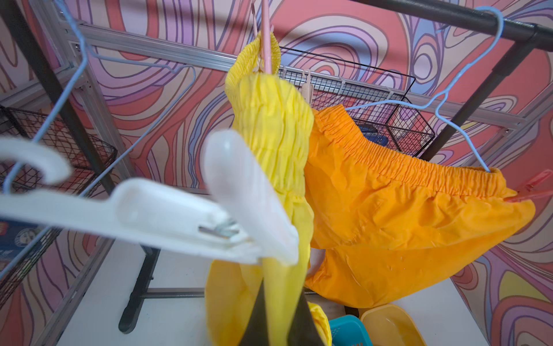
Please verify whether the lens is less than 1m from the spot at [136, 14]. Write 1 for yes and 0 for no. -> 1
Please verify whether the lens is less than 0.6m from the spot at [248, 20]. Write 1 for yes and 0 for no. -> 1
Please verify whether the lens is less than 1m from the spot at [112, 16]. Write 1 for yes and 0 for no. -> 1
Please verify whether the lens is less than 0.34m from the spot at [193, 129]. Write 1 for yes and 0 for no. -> 0
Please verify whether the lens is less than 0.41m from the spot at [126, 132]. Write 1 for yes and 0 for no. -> 0
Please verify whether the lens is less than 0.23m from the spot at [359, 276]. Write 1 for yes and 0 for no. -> 0
